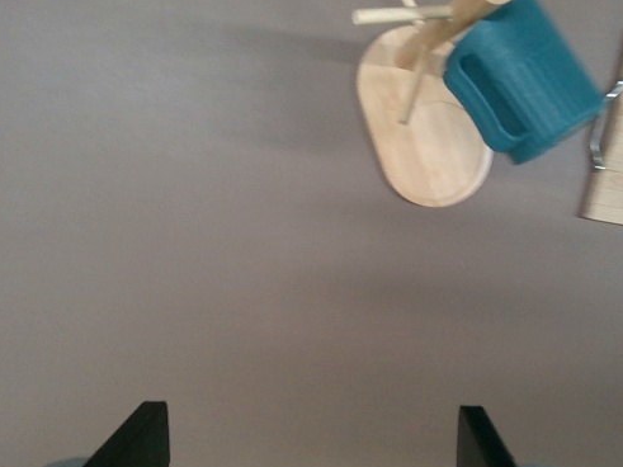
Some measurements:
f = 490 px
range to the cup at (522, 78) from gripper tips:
0.280 m
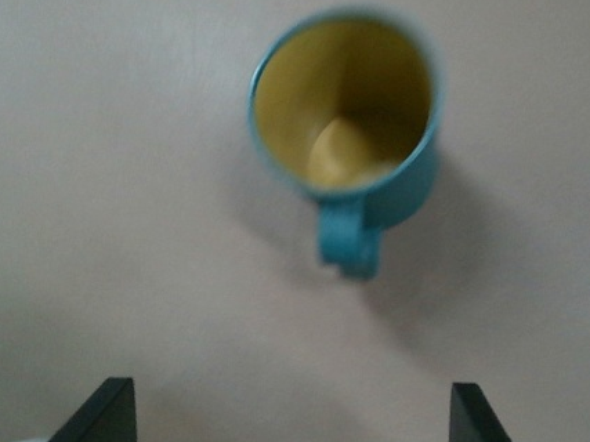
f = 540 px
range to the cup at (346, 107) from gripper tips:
0.193 m
